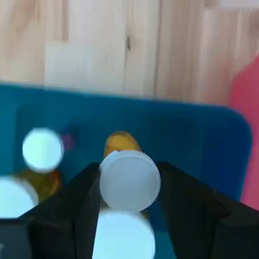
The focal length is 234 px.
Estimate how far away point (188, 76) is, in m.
0.19
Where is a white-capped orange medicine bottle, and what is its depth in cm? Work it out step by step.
Pixel: (128, 178)
Opposite edges: (101, 171), (158, 171)
Span in the image = 158 - 101 = 57 px
Real span ≈ 2.4 cm
Depth = focal length · real span / span in the image = 234 · 2.4 / 57 = 9.9 cm
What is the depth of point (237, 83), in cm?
18.8
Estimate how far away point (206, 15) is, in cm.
18.6
